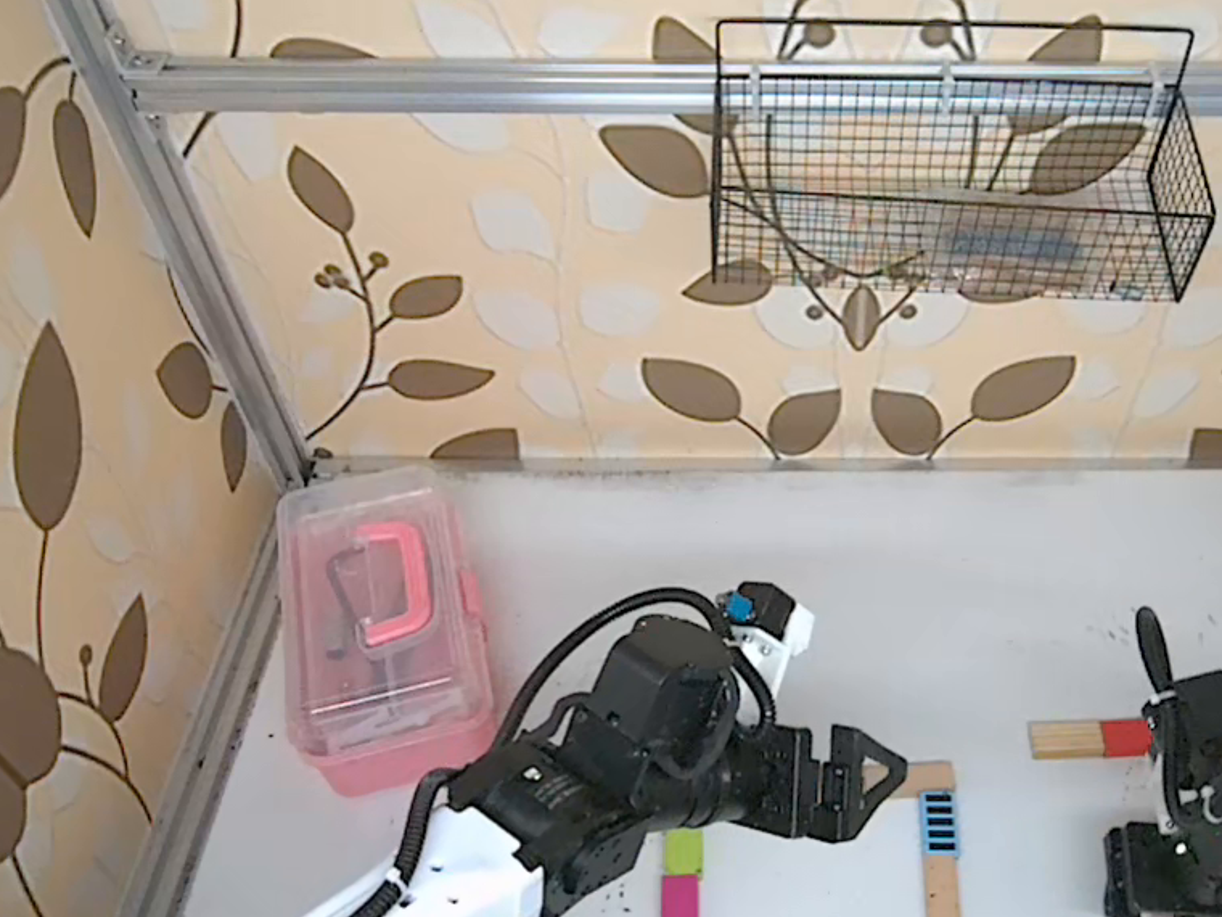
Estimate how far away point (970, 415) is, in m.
1.221
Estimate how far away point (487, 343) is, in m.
1.149
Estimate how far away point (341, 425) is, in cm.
123.8
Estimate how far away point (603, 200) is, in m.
1.021
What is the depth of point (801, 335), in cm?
114.1
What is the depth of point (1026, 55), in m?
0.926
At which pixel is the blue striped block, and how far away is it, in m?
(943, 821), 0.956 m
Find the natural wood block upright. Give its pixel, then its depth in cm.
(941, 874), 93.5 cm
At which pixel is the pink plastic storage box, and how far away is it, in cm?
(388, 666), 96.9 cm
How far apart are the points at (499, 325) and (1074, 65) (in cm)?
56.5
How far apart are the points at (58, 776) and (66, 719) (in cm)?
4.3
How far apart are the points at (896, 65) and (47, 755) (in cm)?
83.9
